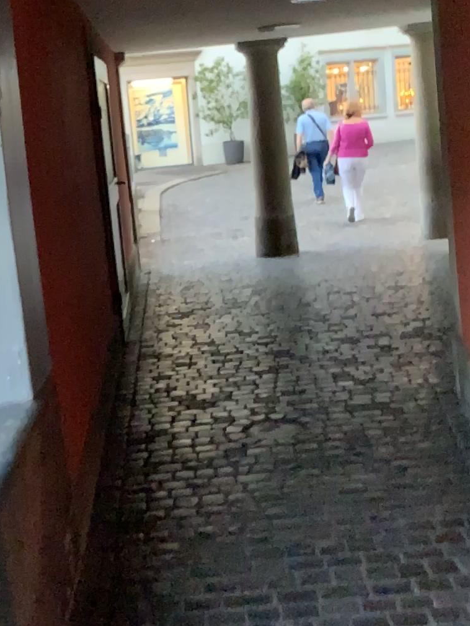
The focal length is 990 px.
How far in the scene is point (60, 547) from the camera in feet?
9.69

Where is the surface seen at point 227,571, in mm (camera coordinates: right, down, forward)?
(-25, 791, 3112)

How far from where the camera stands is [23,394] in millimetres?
2756

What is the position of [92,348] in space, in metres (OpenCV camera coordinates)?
(-0.59, 0.15, 4.09)

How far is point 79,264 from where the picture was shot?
3922 mm

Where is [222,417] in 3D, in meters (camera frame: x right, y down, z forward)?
(-0.06, 0.49, 4.67)

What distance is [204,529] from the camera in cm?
344

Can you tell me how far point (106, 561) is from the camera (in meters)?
3.23

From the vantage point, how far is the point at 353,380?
505 centimetres

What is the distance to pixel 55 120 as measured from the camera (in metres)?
3.71

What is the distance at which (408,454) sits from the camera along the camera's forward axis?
400 cm

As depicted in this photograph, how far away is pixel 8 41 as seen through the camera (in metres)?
2.74
